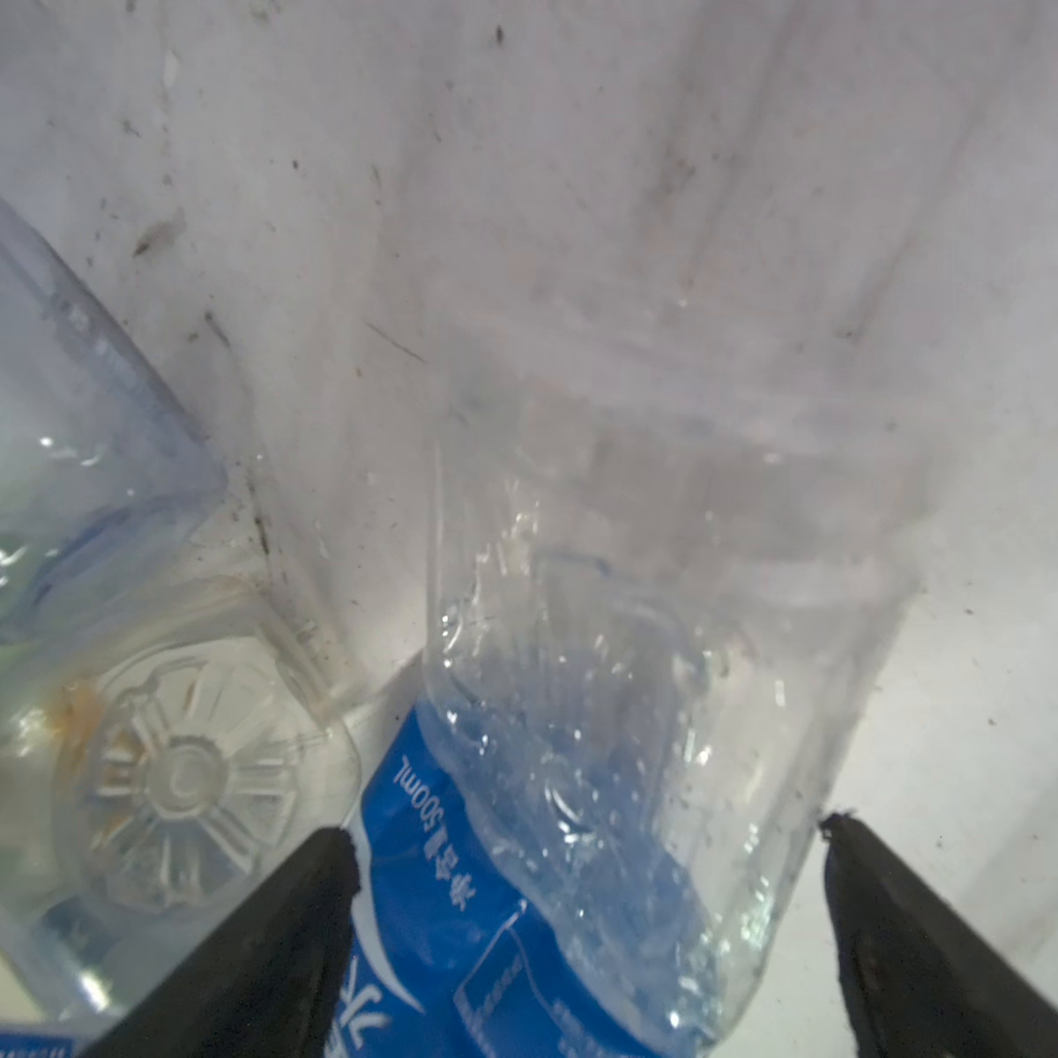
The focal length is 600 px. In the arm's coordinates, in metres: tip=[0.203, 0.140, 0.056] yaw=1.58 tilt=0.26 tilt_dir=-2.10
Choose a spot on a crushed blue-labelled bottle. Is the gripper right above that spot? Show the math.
Crushed blue-labelled bottle: at (479, 871)
Spot straight below the gripper: (617, 687)
Error right in the image ~ -0.020 m
Error up in the image ~ -0.017 m
Image right, in the arm's axes = (cos(yaw), sin(yaw)) = (cos(1.58), sin(1.58)) = (-0.009, 1.000)
Image up, in the arm's axes = (-sin(yaw), cos(yaw)) = (-1.000, -0.009)
Move = error right * image right + error up * image up = -0.020 * (-0.009, 1.000) + (-0.017) * (-1.000, -0.009) = (0.017, -0.020) m
Target = tip + move = (0.203, 0.140) + (0.017, -0.020) = (0.220, 0.120) m
Length of the move = sqrt(0.017**2 + (-0.020)**2) = 0.026 m
Lined up (within 0.02 m)? 0.026 >= 0.02, so no
